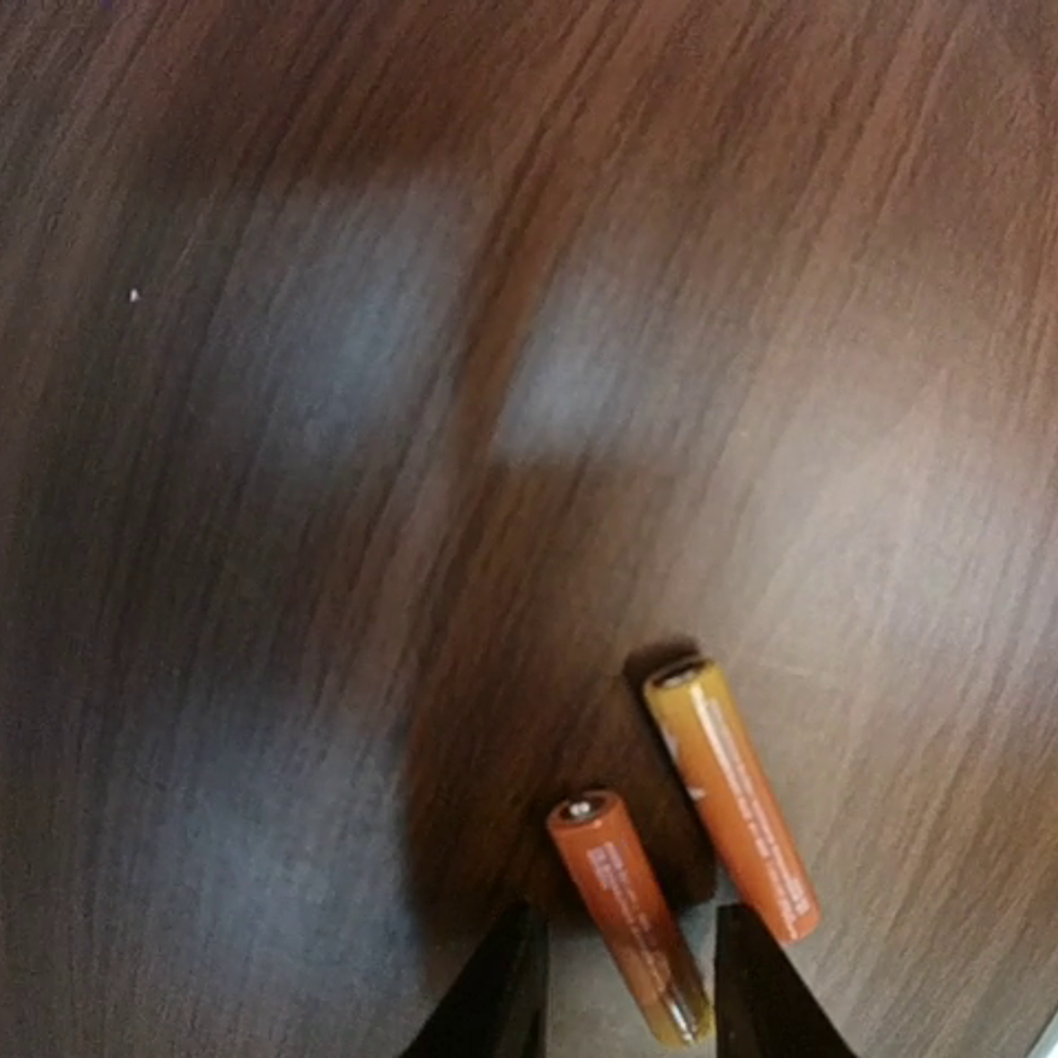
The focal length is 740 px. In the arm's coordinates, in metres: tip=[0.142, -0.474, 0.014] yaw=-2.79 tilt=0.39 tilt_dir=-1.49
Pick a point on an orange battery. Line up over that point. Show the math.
Orange battery: at (591, 827)
Where the gripper would land: (631, 935)
Error right in the image ≈ -0.005 m
Error up in the image ≈ 0.018 m
Image right, in the arm's axes = (cos(yaw), sin(yaw)) = (cos(-2.79), sin(-2.79)) = (-0.939, -0.344)
Image up, in the arm's axes = (-sin(yaw), cos(yaw)) = (0.344, -0.939)
Move = error right · image right + error up · image up = -0.005 · (-0.939, -0.344) + 0.018 · (0.344, -0.939) = (0.011, -0.015) m
Target = tip + move = (0.142, -0.474) + (0.011, -0.015) = (0.153, -0.489) m
Distance to move = √(0.011² + (-0.015)²) = 0.019 m
Lined up to begin with (within 0.02 m)? 0.019 < 0.02, so yes
